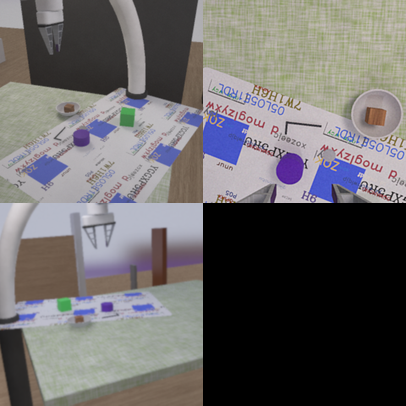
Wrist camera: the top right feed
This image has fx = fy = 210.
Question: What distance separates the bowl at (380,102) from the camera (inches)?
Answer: Approx. 14.8 in

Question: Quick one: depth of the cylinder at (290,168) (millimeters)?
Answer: Approx. 372 mm

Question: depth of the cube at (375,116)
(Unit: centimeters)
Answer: Approx. 35.0 cm

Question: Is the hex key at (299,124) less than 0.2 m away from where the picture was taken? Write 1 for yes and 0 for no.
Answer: 0

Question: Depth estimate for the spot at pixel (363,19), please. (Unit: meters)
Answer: Approx. 0.369 m

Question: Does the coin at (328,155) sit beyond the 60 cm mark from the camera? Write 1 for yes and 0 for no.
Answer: 0

